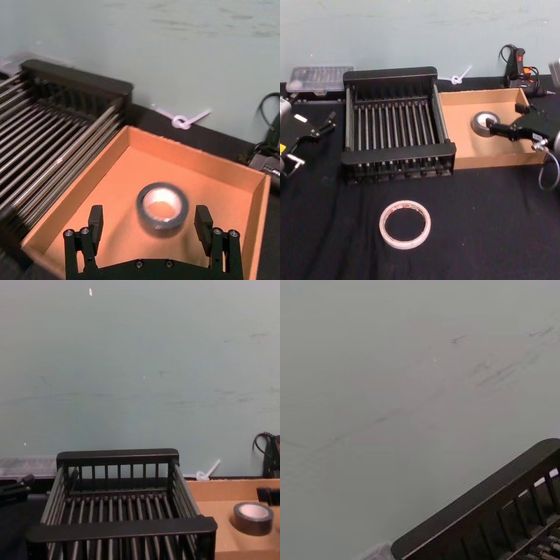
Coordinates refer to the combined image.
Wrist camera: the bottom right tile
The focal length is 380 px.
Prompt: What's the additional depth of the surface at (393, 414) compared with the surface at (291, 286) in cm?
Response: About 7.9 centimetres

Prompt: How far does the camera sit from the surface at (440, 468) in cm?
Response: About 47.0 centimetres

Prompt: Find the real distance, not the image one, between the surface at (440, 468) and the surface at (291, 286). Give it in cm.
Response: About 26.5 centimetres

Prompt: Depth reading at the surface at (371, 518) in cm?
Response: About 44.5 centimetres

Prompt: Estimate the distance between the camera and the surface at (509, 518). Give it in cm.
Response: About 40.2 centimetres

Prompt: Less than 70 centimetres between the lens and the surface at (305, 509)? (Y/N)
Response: Y

